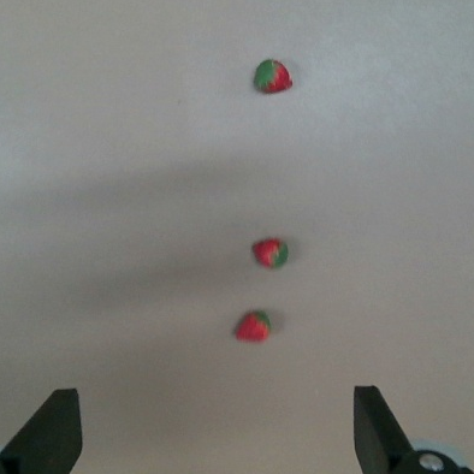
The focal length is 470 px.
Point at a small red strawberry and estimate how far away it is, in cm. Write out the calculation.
Pixel: (273, 78)
Endpoints: (254, 82), (288, 71)
Apparent span = sqrt((288 - 254)^2 + (82 - 71)^2) = 36 px
True span: about 3.5 cm
Depth = focal length * true span / apparent span = 470 * 3.5 / 36 = 45.7 cm
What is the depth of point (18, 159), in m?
0.492
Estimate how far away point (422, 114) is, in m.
0.461
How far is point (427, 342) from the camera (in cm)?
51.5
